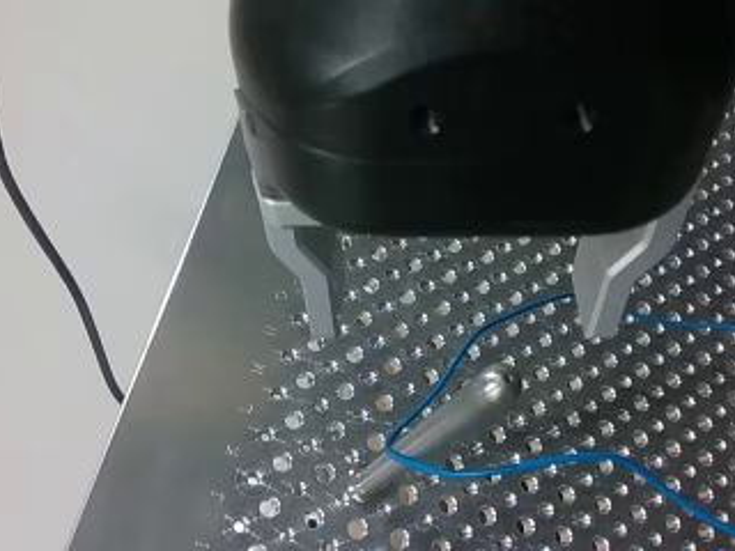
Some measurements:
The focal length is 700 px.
(1) Is it the spot at pixel [658, 510] or the slanting metal post located at [442, 421] that's closer to the camera? Tell me briefly.
Solution: The slanting metal post located at [442, 421].
(2) Work out how far the spot at pixel [260, 357] is from the camera's viewpoint. Measure in cm. Tell me briefly.
Solution: About 32.7 cm.
(3) Guess how far the spot at pixel [446, 524] is from the lens. Measure in cm. Tell me briefly.
Solution: About 31.3 cm.
(4) Check which of the spot at pixel [152, 485] and the spot at pixel [630, 347] is farther from the camera. Tell me briefly.
Solution: The spot at pixel [630, 347] sits farther back.
(5) Calculate the distance from the spot at pixel [458, 313] to the slanting metal post located at [442, 421]. Measure in cm. Tell me briefly.
Solution: About 16.2 cm, straight-line.
(6) Guess how far the spot at pixel [458, 313] is from the lens. Measure in cm. Tell me briefly.
Solution: It's 36.4 cm away.
(7) Straight-line distance, the spot at pixel [630, 347] to the spot at pixel [152, 485]? Measure in cm. Tell me briefly.
Solution: Best guess: 25.7 cm.
